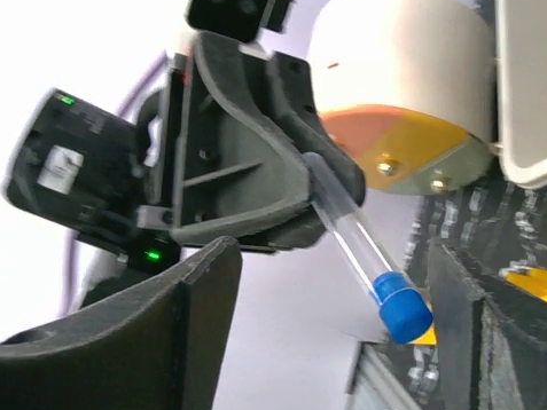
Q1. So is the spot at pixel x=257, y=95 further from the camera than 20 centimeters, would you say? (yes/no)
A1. Yes.

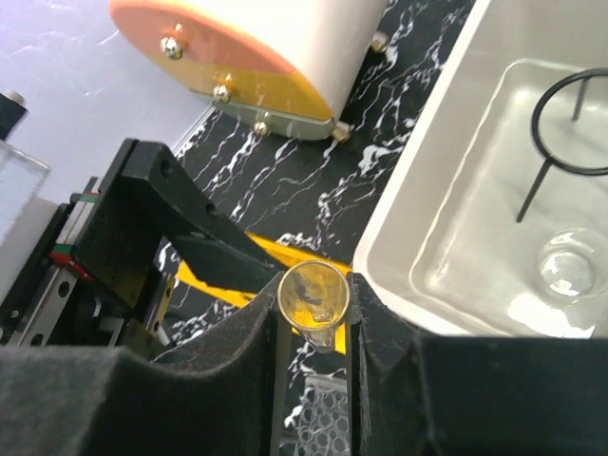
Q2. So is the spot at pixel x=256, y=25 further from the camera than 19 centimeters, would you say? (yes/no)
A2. Yes.

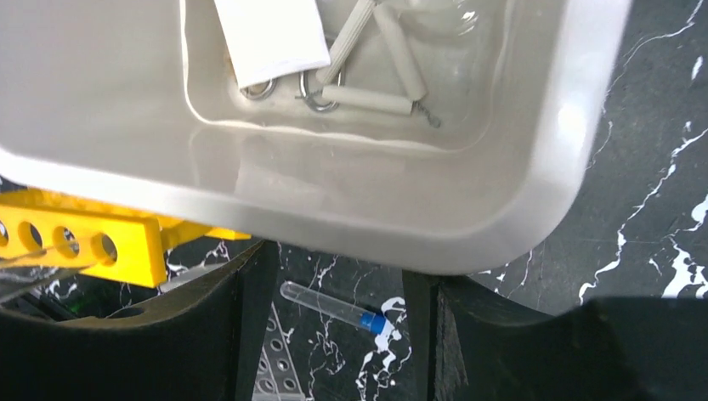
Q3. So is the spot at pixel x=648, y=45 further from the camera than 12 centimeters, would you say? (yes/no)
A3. Yes.

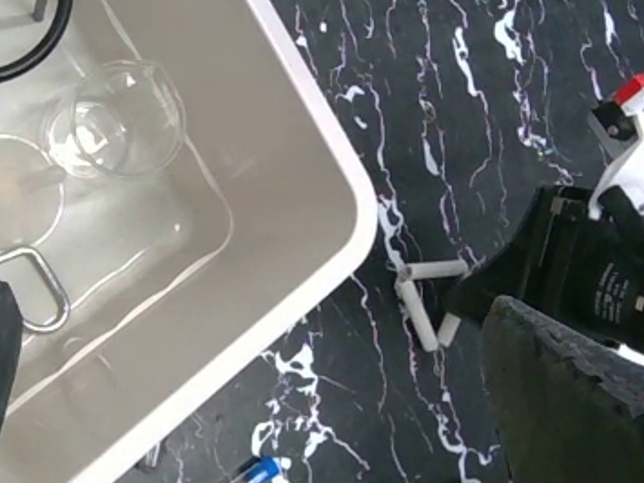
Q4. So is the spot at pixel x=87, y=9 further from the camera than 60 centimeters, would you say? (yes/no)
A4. No.

